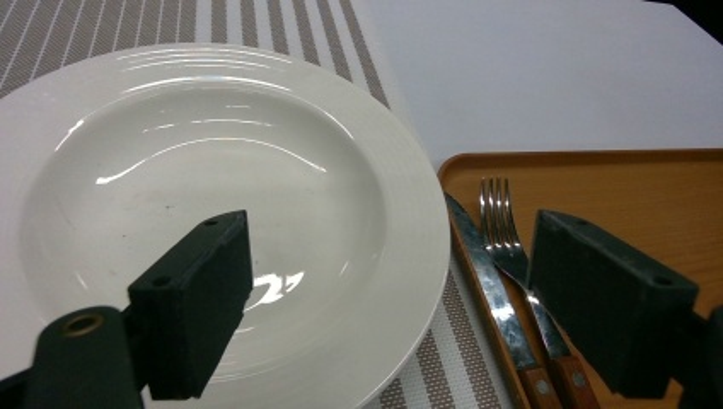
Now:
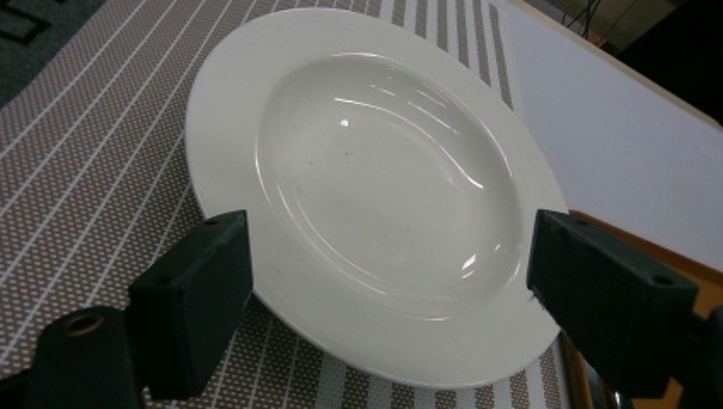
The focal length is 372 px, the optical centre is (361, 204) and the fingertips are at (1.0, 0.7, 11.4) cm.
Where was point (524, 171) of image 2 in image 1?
[376, 141]
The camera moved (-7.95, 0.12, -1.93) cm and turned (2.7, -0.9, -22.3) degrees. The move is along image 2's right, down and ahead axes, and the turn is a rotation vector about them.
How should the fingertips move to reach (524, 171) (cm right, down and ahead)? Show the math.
Same point in image 1: (376, 141)
Lens distortion: small
Corrected for the turn = (376, 141) rotated by (-2.7, 0.9, 22.3) degrees = (401, 170)
Shift in x = 401 − 524 = -123 px
Pixels from centre = 401 − 361 = 40 px
Depth = (focal length × move right − pixels from centre × move ahead) ÷ shift = (372 × (-7.95) − 40 × (-1.93)) ÷ (-123) = (-2957.4 − (-77.2)) ÷ (-123) = -2880.2 ÷ (-123) = 23.4 cm
Right of the camera = (x − centre x) × depth ÷ focal length = (524 − 361) × 23.4 ÷ 372 = 10.3 cm
Down from the camera = (y − centre y) × depth ÷ focal length = (171 − 204) × 23.4 ÷ 372 = -2.1 cm
From the fingertips = (right, down, depth) − fingertips = (10.3, -2.1, 23.4) − (1.0, 0.7, 11.4) = (9.3, -2.8, 12.0) cm
Between the fingers? no
